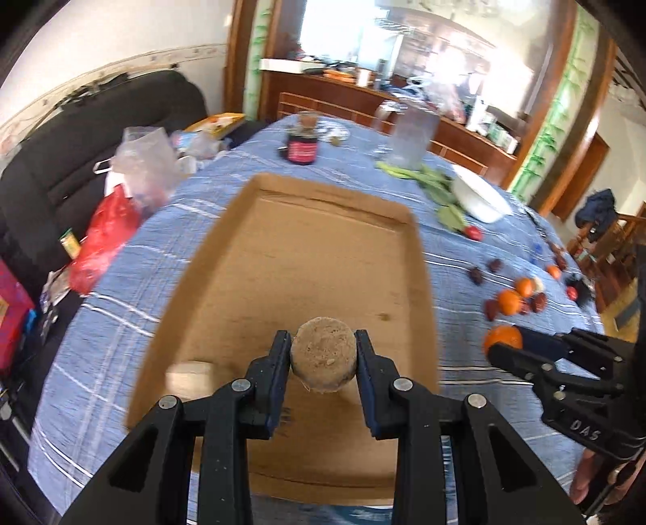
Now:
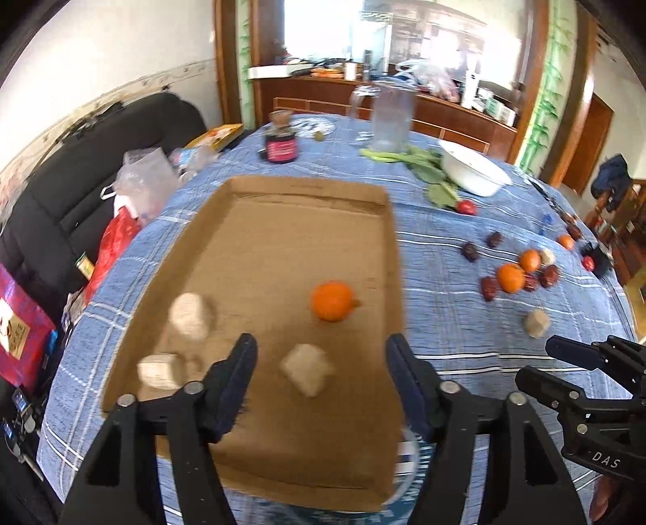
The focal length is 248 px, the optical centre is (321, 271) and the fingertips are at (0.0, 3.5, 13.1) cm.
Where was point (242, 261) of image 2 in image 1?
[269, 263]
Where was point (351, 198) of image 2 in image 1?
[373, 212]
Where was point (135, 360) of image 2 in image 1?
[161, 367]
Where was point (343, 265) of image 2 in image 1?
[369, 278]
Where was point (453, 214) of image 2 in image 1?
[461, 238]
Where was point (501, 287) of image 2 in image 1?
[501, 309]
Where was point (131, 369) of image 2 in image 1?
[155, 377]
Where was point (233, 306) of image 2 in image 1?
[262, 311]
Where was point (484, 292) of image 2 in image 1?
[487, 313]
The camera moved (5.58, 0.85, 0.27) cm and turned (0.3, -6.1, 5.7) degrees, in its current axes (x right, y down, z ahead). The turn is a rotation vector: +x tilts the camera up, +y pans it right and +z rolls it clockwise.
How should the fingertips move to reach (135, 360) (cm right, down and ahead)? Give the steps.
Match in image 1: (161, 367)
Lens distortion: too large to triangulate
Estimated depth ≈ 15.0 cm
Right of the camera ≈ -15.2 cm
Down from the camera ≈ 7.2 cm
Offset = (right, down, depth) − fingertips = (-15.2, 7.2, 15.0) − (0.0, 3.5, 13.1) = (-15.2, 3.7, 1.9) cm
Between the fingers? no
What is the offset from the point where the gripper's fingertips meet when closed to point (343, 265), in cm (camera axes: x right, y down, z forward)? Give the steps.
Match in image 1: (369, 278)
Lens distortion: small
Corrected for the turn = (369, 278) rotated by (-0.3, 6.1, -5.7) degrees = (398, 273)
Disparity in x = 398 − 343 = 55 px
Pixels from centre = 398 − 321 = 77 px
Depth = (focal length × move right − pixels from centre × move ahead) ÷ disparity = (248 × 5.58 − 77 × 0.27) ÷ 55 = (1383.84 − 20.79) ÷ 55 = 1363.05 ÷ 55 = 24.8 cm
Right of the camera = (x − centre x) × depth ÷ focal length = (343 − 321) × 24.8 ÷ 248 = 2.2 cm
Down from the camera = (y − centre y) × depth ÷ focal length = (265 − 271) × 24.8 ÷ 248 = -0.6 cm
Offset = (right, down, depth) − fingertips = (2.2, -0.6, 24.8) − (0.0, 3.5, 13.1) = (2.2, -4.1, 11.7) cm
Between the fingers? no
